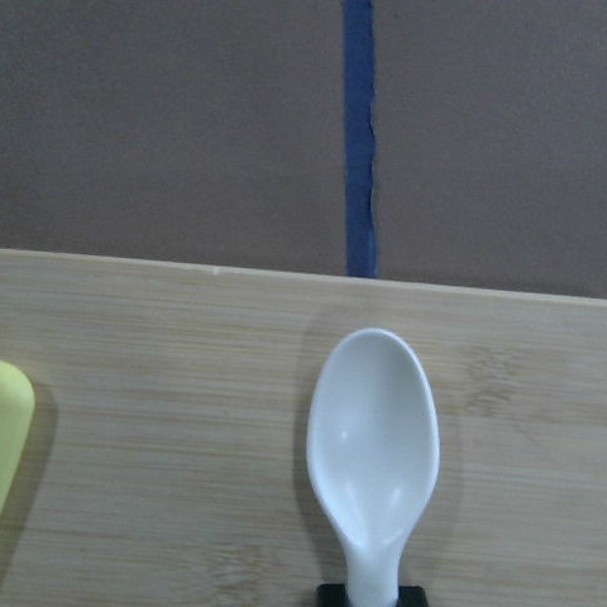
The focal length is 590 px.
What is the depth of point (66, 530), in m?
0.153
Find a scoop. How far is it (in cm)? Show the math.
Position in the image: (373, 435)
Edge pixels: (307, 467), (438, 467)
Size in pixels = 438 - 307 = 131 px
Actual size ≈ 3.2 cm
Distance from the camera = focal length · actual size / size in pixels = 590 · 3.2 / 131 = 14.4 cm
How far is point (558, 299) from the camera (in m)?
0.160
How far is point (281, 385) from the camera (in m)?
0.157
